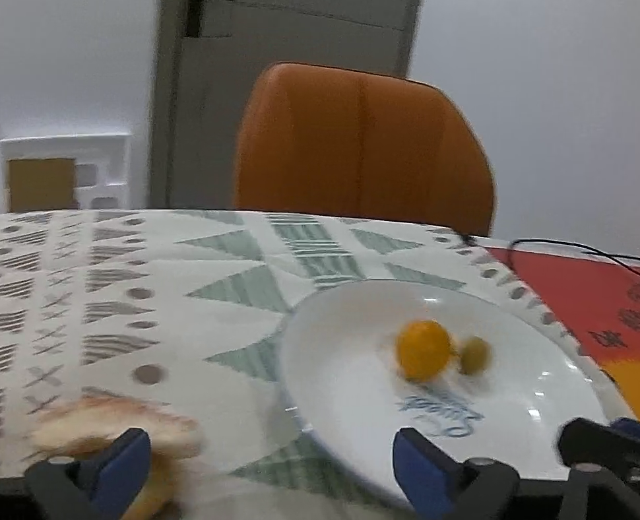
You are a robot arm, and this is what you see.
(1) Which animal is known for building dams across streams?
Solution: The beaver
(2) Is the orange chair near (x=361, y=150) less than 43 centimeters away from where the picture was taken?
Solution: no
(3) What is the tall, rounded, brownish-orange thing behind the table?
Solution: A chair back
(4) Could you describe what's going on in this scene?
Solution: A table is covered with a pale cloth printed with green triangles and grey shapes, and a white dish on it holds a round orange item and a smaller greenish one. Something bread-like sits at the lower left near dark gripper parts. A brownish-orange chair stands behind the table, in front of a grey door and pale walls.
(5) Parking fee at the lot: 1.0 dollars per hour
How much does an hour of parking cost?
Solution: 1.0 dollars
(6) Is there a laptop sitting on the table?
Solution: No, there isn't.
